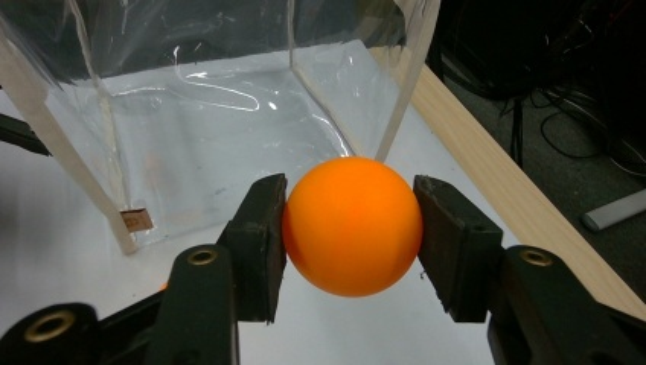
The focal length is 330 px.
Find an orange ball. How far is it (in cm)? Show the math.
Position in the image: (351, 216)
Edges: (303, 177), (401, 275)
Span in pixels = √((401 − 303)² + (275 − 177)²) = 139 px
True span ≈ 3.9 cm
Distance = focal length × true span / span in pixels = 330 × 3.9 / 139 = 9.3 cm
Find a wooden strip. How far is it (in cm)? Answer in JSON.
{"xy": [530, 215], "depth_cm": 37.9}
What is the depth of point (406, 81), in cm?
25.9
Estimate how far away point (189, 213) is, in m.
0.307
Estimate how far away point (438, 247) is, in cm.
8.4
